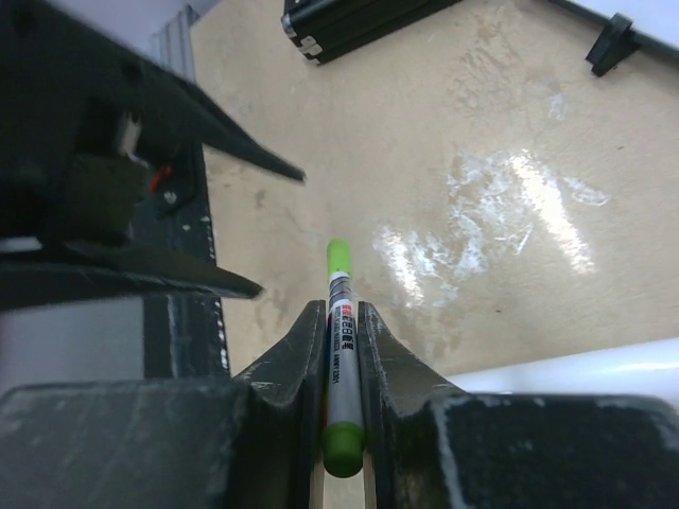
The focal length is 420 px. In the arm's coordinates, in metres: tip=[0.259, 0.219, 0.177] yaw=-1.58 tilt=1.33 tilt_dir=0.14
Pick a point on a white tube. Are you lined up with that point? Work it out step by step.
White tube: pixel (644, 368)
Going straight down, the gripper lands at: (344, 311)
Error right in the picture ≈ 0.096 m
Error up in the picture ≈ -0.010 m
Picture right, in the arm's axes = (cos(yaw), sin(yaw)) = (cos(-1.58), sin(-1.58)) = (-0.009, -1.000)
Picture up, in the arm's axes = (-sin(yaw), cos(yaw)) = (1.000, -0.009)
Move = error right × picture right + error up × picture up = 0.096 × (-0.009, -1.000) + (-0.010) × (1.000, -0.009) = (-0.011, -0.096) m
Goal = tip + move = (0.259, 0.219) + (-0.011, -0.096) = (0.248, 0.123) m
Distance to move = √((-0.011)² + (-0.096)²) = 0.097 m
Lined up (within 0.02 m)? 0.097 ≥ 0.02, so no
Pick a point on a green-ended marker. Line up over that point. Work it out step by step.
Green-ended marker: pixel (343, 440)
Going straight down, the gripper lands at: (344, 311)
Error right in the picture ≈ 0.023 m
Error up in the picture ≈ -0.043 m
Picture right, in the arm's axes = (cos(yaw), sin(yaw)) = (cos(-1.58), sin(-1.58)) = (-0.009, -1.000)
Picture up, in the arm's axes = (-sin(yaw), cos(yaw)) = (1.000, -0.009)
Move = error right × picture right + error up × picture up = 0.023 × (-0.009, -1.000) + (-0.043) × (1.000, -0.009) = (-0.043, -0.023) m
Goal = tip + move = (0.259, 0.219) + (-0.043, -0.023) = (0.216, 0.196) m
Distance to move = √((-0.043)² + (-0.023)²) = 0.049 m
Lined up to begin with (within 0.02 m)? 0.049 ≥ 0.02, so no
